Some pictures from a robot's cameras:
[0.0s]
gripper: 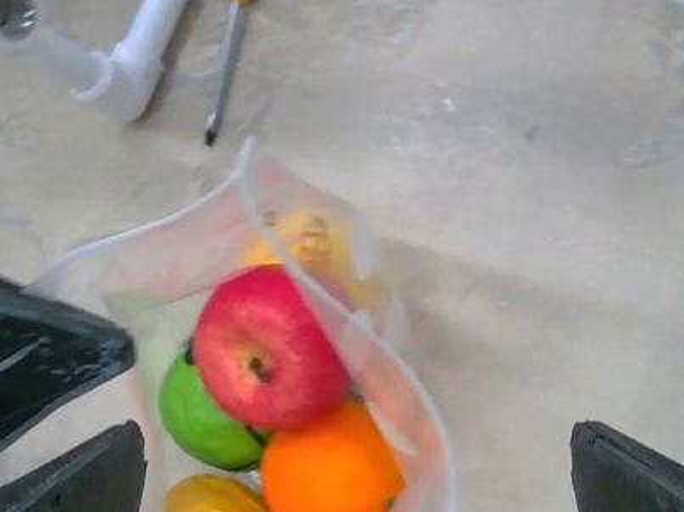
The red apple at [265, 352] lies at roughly 0.31 m from the camera.
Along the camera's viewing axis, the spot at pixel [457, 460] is 0.39 m out.
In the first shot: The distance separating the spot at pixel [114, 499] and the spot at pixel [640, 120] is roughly 0.35 m.
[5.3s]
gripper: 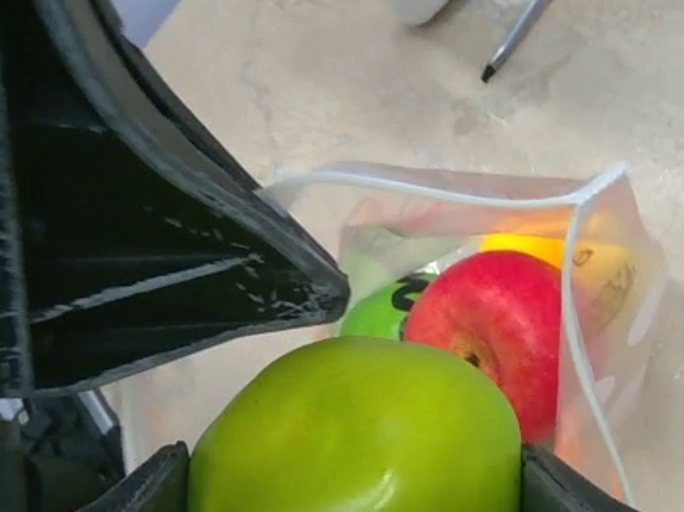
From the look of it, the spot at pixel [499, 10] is 0.45 m from the camera.
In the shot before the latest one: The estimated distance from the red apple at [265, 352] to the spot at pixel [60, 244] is 0.29 m.
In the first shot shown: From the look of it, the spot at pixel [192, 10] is 0.53 m from the camera.
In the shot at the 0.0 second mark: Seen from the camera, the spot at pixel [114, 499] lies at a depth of 0.13 m.
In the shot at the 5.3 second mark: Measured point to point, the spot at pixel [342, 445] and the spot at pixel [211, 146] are 0.07 m apart.
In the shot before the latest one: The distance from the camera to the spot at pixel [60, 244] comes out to 0.53 m.
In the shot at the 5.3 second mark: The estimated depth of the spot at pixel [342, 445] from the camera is 0.11 m.
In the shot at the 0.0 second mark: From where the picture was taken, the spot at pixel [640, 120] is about 0.40 m away.
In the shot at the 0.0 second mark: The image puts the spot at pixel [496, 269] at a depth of 0.41 m.
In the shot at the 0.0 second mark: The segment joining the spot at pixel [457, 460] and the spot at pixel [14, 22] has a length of 0.32 m.
